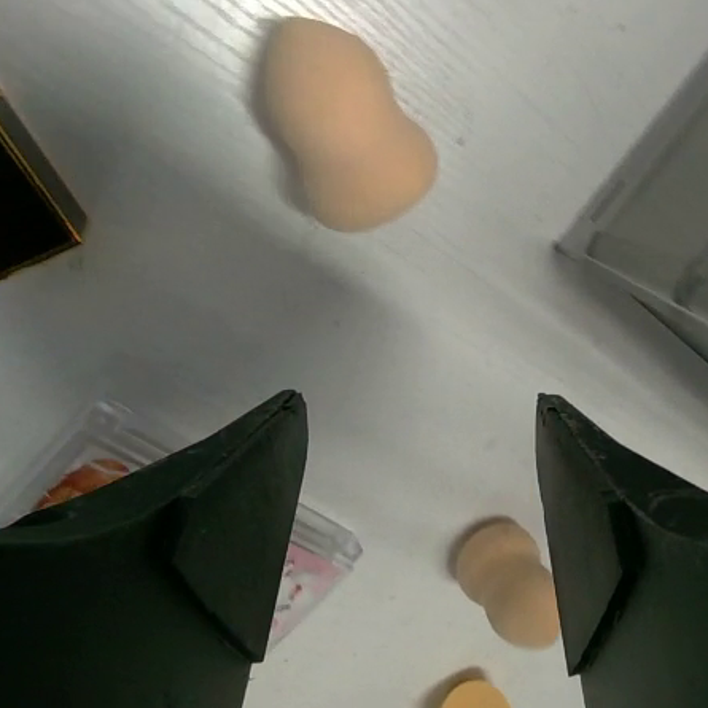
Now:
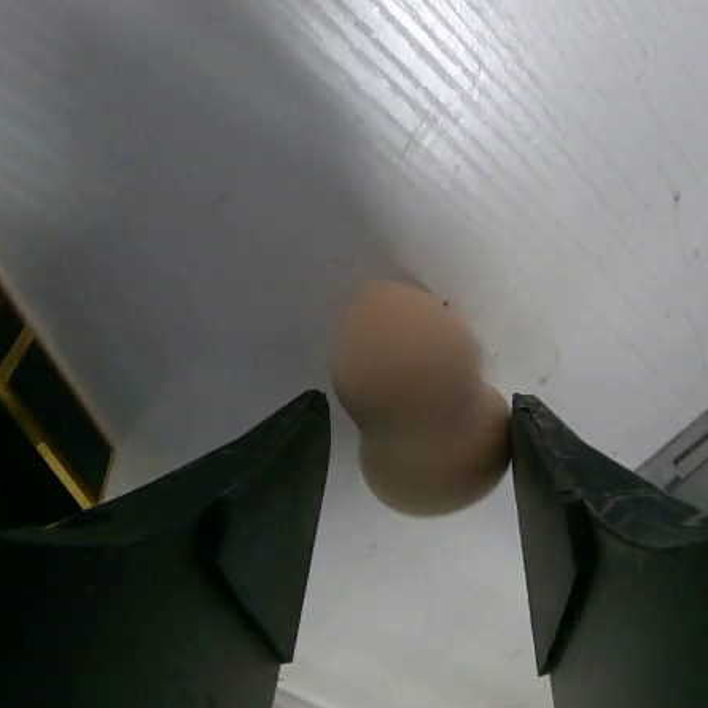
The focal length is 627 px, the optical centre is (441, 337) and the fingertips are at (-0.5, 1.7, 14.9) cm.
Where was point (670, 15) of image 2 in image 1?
out of view
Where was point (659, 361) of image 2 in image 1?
[558, 118]
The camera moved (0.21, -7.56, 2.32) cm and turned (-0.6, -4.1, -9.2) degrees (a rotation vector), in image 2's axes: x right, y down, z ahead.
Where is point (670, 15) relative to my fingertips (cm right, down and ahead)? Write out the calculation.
In image 1: out of view, so can't triangulate
Depth: about 13.7 cm
Right of the camera = (x - centre x) * depth / focal length = (670 - 441) * 13.7 / 627 = 5.0 cm
Down from the camera = (y - centre y) * depth / focal length = (15 - 337) * 13.7 / 627 = -7.0 cm
From the fingertips = (right, down, depth) - fingertips = (5.0, -7.0, 13.7) - (-0.5, 1.7, 14.9) = (5.5, -8.7, -1.2) cm
Would closing now pinch that exact spot? no
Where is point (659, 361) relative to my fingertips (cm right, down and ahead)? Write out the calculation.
In image 1: (558, 118)
Lens distortion: small
Without the rotation = (558, 118) rotated by (0.6, 4.1, 9.2) degrees = (641, 132)
Disparity in y = 132 - 361 = -229 px
Pixels from centre = 132 - 337 = -205 px
Depth = (focal length * move down - pixels from centre * move ahead) / disparity = (627 * (-7.56) - (-205) * 2.32) / (-229) = (-4740.12 - (-475.6)) / (-229) = -4264.52 / (-229) = 18.6 cm
Right of the camera = (x - centre x) * depth / focal length = (659 - 441) * 18.6 / 627 = 6.5 cm
Down from the camera = (y - centre y) * depth / focal length = (361 - 337) * 18.6 / 627 = 0.7 cm
From the fingertips = (right, down, depth) - fingertips = (6.5, 0.7, 18.6) - (-0.5, 1.7, 14.9) = (7.0, -1.0, 3.7) cm
Would closing now pinch that exact spot? no
